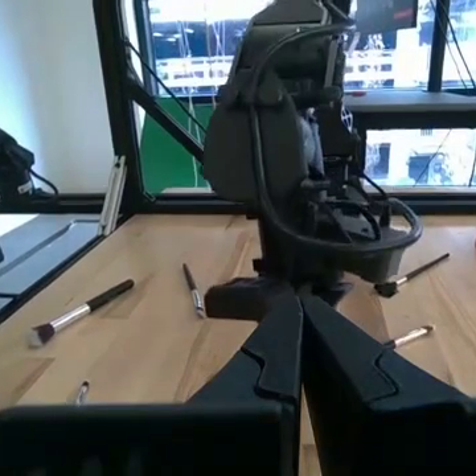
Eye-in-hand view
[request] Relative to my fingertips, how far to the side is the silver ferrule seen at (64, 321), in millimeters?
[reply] From here, 217 millimeters to the left.
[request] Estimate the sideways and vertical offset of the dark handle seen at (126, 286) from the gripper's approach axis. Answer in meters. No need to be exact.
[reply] Move the gripper 0.18 meters to the left and 0.18 meters down.
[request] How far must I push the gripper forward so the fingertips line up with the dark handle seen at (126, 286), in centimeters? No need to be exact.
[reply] That'd be 36 centimeters.
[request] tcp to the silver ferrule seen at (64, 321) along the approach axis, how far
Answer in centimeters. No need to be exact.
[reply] Around 28 centimeters forward.
